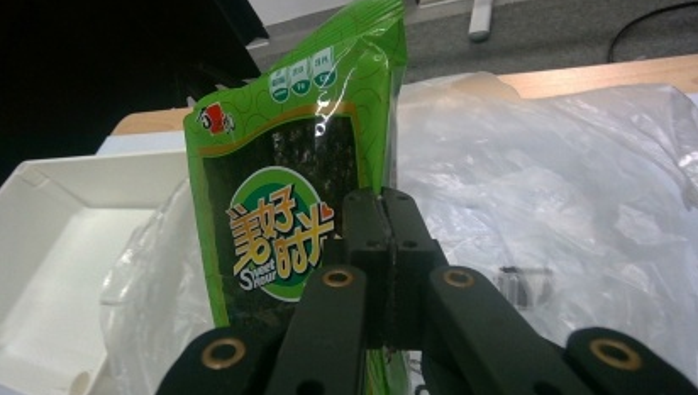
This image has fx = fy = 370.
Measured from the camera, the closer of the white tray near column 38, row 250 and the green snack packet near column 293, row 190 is the green snack packet.
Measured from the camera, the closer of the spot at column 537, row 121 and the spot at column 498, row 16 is the spot at column 537, row 121.
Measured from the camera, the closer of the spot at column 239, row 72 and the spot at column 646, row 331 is the spot at column 646, row 331.
